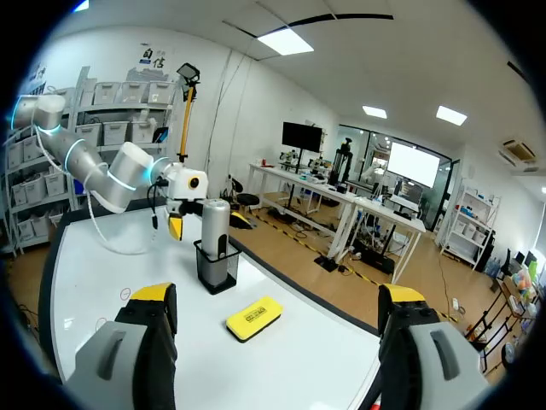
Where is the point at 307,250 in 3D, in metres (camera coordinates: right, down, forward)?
(0.357, 0.494, 2.084)

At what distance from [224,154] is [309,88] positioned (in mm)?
2616

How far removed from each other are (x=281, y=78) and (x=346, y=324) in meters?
3.94

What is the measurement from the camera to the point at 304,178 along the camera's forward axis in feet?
7.00

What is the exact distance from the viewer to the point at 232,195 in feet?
9.85

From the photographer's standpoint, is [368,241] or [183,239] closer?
[183,239]

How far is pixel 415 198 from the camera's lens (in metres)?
1.62

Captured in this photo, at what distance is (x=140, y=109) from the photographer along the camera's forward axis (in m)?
1.20

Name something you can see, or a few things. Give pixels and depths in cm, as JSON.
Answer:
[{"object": "eraser", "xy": [253, 316], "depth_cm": 28.2}]

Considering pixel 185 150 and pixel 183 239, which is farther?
pixel 185 150

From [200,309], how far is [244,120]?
3.04 m

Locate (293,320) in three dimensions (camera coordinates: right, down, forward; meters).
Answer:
(0.033, 0.226, 0.314)

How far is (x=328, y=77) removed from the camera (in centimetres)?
266.0

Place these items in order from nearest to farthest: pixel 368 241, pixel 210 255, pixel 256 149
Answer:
pixel 210 255 → pixel 368 241 → pixel 256 149

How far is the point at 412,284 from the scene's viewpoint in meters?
1.61

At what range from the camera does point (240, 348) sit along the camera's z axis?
233 millimetres

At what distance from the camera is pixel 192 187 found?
1.129 ft

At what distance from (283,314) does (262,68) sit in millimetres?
3561
